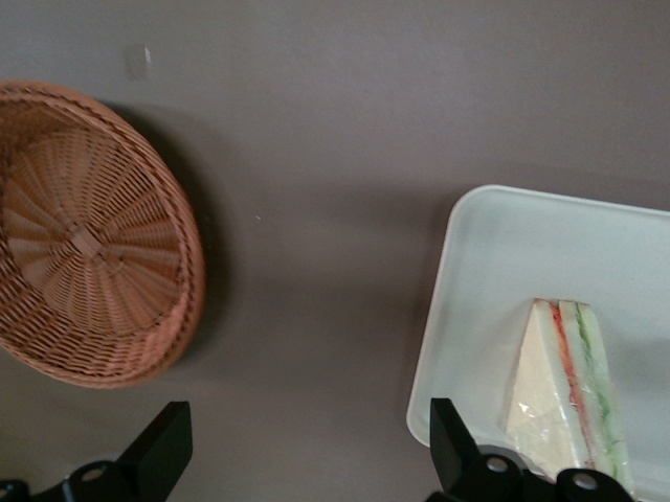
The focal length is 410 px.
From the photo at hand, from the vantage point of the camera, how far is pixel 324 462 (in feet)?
1.479

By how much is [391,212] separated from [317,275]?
92 mm

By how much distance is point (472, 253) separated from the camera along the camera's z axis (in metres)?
0.347

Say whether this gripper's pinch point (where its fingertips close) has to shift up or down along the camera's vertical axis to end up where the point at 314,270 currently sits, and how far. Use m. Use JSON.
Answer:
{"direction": "up", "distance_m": 0.040}

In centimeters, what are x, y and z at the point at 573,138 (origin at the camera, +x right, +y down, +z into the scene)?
(18.0, -9.1, 30.9)

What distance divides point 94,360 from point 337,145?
33.8cm

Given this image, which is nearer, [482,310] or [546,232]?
[546,232]

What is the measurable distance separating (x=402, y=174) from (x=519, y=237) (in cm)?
11.1

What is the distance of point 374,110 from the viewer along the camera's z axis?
33.3 cm

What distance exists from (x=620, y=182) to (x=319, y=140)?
0.787 feet

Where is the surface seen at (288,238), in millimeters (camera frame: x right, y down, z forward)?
(-47, -17, 381)

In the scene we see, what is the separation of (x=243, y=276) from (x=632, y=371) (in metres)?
0.362

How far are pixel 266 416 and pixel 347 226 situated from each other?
0.238 meters

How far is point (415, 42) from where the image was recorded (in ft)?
1.024

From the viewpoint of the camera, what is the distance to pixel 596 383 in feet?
0.970

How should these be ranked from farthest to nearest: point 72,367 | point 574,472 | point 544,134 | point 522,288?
point 72,367 > point 522,288 > point 544,134 > point 574,472

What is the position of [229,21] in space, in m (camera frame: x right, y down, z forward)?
(-0.090, -0.196, 0.335)

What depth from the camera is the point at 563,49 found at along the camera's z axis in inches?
11.56

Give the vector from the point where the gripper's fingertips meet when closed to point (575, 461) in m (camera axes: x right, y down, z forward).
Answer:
(0.163, 0.078, 0.094)

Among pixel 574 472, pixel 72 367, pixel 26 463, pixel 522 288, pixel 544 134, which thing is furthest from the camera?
pixel 26 463

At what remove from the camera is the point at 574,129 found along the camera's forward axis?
0.307m

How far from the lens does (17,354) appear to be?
420 mm

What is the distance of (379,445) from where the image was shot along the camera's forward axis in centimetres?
42.8

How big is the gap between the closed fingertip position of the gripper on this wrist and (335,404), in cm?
28.0

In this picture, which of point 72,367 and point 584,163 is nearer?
point 584,163

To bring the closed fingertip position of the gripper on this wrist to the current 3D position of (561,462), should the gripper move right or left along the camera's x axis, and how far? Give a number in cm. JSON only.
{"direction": "right", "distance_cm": 16.2}

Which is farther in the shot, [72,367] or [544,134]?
[72,367]
